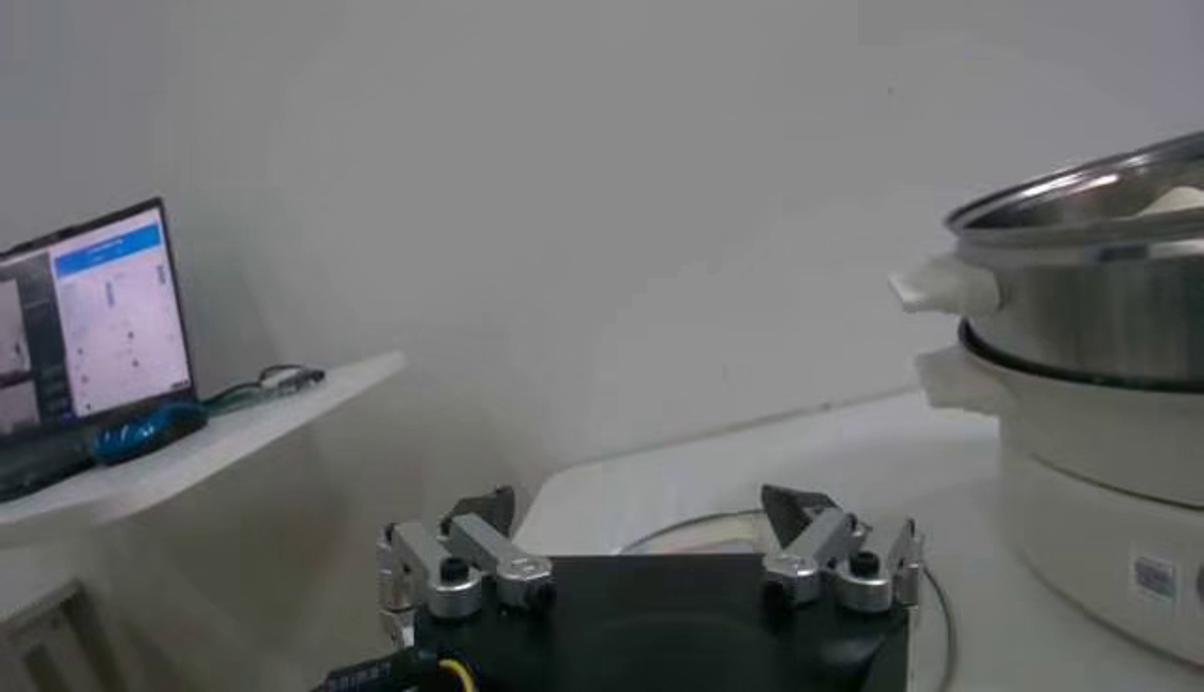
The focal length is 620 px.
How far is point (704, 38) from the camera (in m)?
0.661
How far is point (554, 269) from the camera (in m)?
0.756
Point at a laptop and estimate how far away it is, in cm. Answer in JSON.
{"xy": [95, 343], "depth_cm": 75.0}
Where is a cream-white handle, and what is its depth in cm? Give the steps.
Pixel: (950, 286)
Edges: (890, 285), (998, 285)
Apparent size = 998 - 890 = 108 px
True size: about 6.1 cm
Depth = focal length * true size / apparent size = 620 * 6.1 / 108 = 35.0 cm
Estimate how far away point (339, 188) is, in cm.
77.9
